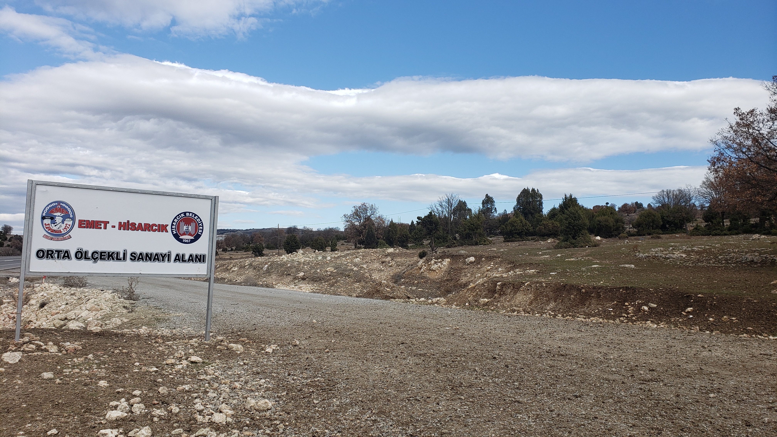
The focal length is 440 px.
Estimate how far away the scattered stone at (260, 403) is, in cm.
484.0
